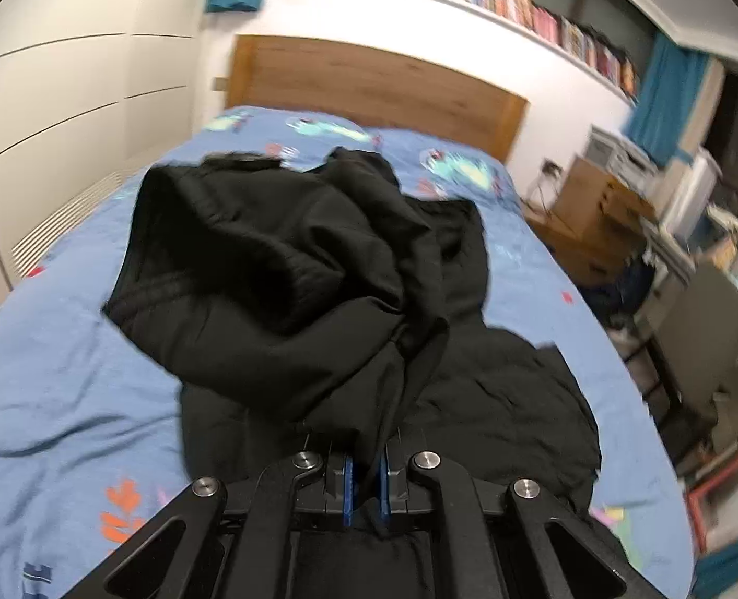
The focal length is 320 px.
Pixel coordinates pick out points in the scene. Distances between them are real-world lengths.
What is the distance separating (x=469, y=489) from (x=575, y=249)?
189.1 centimetres

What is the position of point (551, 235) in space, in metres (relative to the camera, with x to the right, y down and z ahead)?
(0.973, -0.349, 1.498)

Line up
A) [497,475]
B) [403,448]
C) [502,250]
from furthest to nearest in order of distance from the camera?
[502,250] → [497,475] → [403,448]

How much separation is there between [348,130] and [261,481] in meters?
1.302

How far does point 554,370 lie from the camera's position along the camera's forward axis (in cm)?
39.3

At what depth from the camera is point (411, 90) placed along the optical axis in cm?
137.3

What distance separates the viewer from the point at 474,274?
1.744 ft

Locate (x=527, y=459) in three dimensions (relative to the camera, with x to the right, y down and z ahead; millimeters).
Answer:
(169, 167, 279)

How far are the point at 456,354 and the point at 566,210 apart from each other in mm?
1716

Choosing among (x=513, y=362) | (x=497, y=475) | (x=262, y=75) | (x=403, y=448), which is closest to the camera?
(x=403, y=448)

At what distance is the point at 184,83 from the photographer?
4.075 feet

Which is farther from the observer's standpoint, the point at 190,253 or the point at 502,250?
the point at 502,250

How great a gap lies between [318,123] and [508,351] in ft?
3.599

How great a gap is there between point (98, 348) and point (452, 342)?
50.8cm

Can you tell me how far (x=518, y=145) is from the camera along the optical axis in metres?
1.558

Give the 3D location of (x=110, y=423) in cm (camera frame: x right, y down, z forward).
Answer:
(-29.8, 14.1, 26.1)

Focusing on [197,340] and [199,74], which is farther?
[199,74]

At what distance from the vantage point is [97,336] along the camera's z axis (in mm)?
331

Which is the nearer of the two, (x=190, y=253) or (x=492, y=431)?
(x=190, y=253)

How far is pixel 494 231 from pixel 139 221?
3.273 feet

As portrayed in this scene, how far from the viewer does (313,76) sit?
1331mm

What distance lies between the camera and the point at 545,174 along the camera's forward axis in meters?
1.647

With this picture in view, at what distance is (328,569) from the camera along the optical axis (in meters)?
0.190
